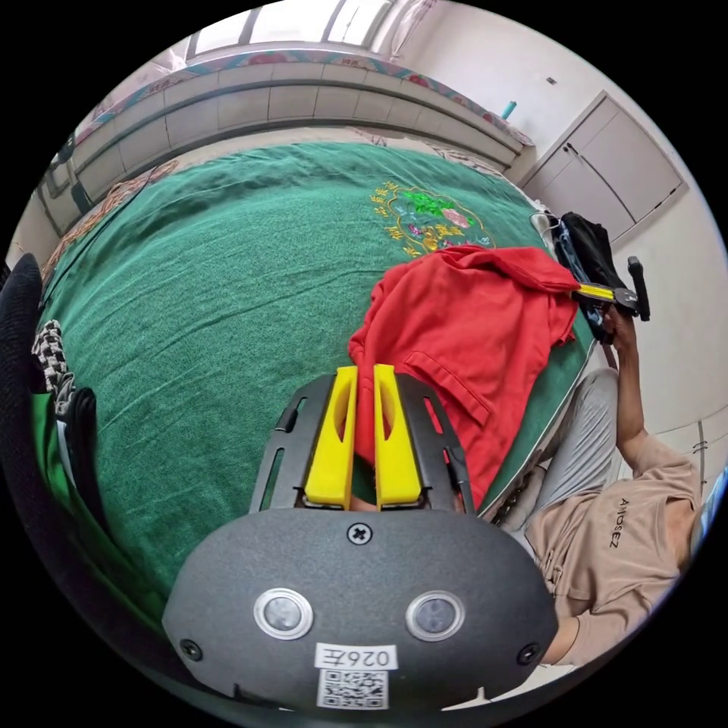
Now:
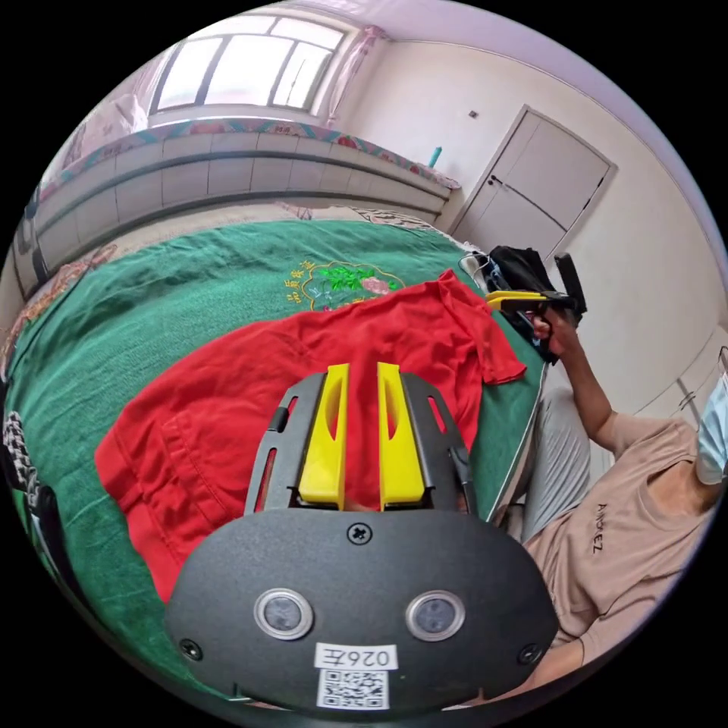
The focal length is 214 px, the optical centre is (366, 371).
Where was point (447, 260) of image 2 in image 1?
[519, 212]
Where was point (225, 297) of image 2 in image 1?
[313, 201]
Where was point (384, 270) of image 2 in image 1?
[462, 205]
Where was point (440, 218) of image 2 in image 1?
[509, 171]
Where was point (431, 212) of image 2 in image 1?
[501, 163]
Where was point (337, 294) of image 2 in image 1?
[421, 217]
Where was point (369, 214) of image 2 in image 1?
[443, 151]
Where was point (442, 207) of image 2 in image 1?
[513, 160]
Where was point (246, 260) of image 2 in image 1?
[330, 172]
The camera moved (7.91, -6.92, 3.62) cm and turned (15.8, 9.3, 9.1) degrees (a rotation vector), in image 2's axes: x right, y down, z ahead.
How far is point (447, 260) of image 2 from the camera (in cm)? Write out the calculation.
Match in image 1: (519, 212)
Lens distortion: too large to triangulate
Depth by eye ≈ 99.9 cm
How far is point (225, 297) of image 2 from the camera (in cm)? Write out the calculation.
Match in image 1: (313, 201)
Lens distortion: too large to triangulate
Depth by eye ≈ 39.3 cm
